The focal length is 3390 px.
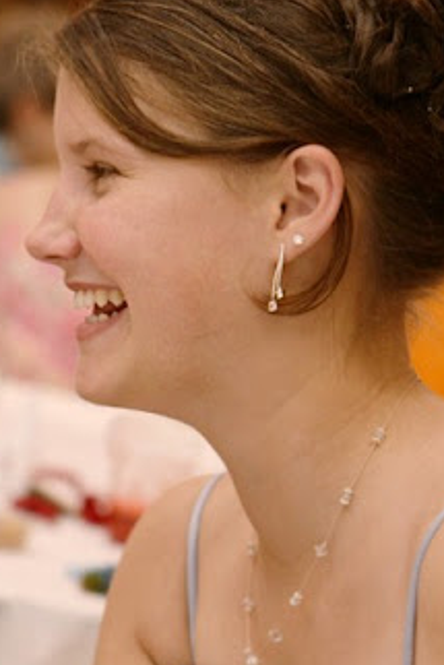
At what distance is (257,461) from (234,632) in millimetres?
215

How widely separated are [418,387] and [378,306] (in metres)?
0.08

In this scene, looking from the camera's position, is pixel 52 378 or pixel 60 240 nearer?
pixel 60 240

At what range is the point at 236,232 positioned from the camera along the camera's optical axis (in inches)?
98.3

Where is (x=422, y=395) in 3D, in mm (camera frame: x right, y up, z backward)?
(157, -49, -2648)

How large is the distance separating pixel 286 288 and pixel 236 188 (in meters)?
0.09

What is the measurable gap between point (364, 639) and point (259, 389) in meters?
0.21

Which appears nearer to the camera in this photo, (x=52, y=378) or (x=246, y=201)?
(x=246, y=201)

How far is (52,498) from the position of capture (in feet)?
15.5

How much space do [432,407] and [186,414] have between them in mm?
194

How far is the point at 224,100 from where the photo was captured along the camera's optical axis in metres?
2.49

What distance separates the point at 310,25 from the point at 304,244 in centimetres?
16

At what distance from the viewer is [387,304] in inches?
104

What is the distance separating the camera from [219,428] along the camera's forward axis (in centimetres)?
260

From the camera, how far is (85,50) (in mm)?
2571

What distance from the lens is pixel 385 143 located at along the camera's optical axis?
2547 mm

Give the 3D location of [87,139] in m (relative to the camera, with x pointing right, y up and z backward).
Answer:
(-0.10, 0.14, -2.51)

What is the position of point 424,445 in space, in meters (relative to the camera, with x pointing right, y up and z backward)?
(0.15, -0.09, -2.56)

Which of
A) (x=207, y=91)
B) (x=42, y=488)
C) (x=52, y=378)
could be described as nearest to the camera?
(x=207, y=91)

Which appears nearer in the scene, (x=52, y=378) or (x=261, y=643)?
(x=261, y=643)

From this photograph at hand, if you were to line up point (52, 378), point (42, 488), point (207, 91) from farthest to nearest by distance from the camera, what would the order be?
point (52, 378)
point (42, 488)
point (207, 91)

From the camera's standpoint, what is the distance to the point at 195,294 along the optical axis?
2490 mm

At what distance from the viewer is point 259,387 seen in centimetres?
257
